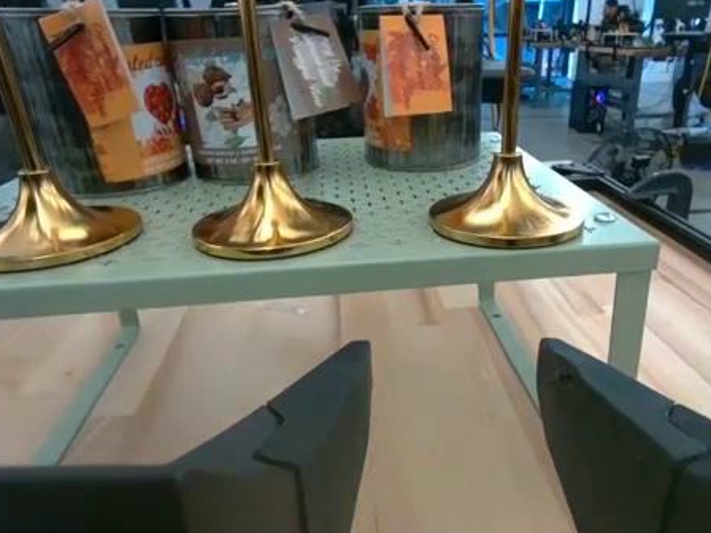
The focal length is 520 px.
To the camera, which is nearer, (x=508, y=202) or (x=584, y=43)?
(x=508, y=202)

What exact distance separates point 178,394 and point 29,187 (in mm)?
196

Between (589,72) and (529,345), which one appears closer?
(529,345)

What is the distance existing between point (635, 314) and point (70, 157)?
0.956 feet

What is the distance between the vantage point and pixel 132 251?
0.21 meters

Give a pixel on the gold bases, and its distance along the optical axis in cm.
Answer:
[273,222], 20.3 cm

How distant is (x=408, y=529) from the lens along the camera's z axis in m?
0.26

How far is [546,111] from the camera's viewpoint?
208.51 inches

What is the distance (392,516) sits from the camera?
26.4 centimetres

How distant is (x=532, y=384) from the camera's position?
0.35m

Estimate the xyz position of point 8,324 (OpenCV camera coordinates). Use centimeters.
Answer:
(-30.6, 5.2, 48.9)

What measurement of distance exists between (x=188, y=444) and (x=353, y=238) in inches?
7.68

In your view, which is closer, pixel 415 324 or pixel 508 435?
pixel 508 435

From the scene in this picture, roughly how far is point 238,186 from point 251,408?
0.494 ft

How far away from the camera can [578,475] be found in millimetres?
82

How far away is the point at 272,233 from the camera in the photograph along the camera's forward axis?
0.657ft

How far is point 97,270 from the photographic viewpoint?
0.20 meters

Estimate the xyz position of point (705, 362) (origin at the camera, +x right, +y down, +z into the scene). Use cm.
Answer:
(26.2, 7.2, 35.7)
